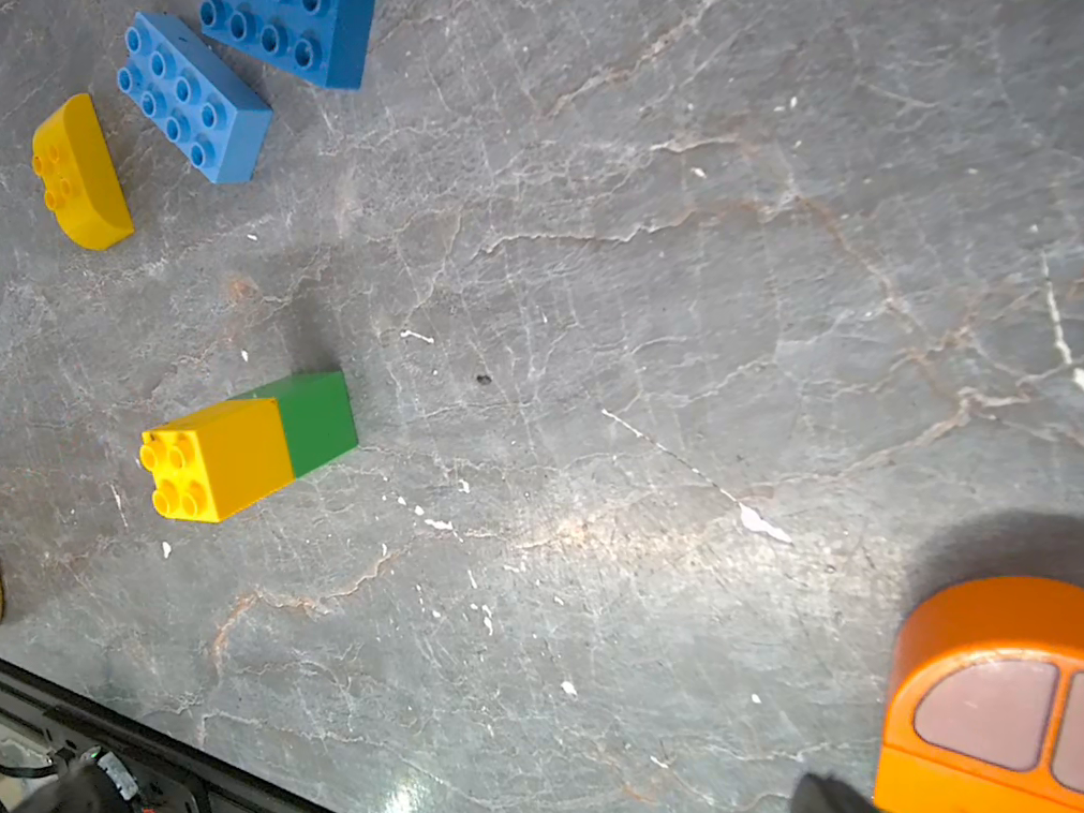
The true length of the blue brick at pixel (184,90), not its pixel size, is 70 mm.
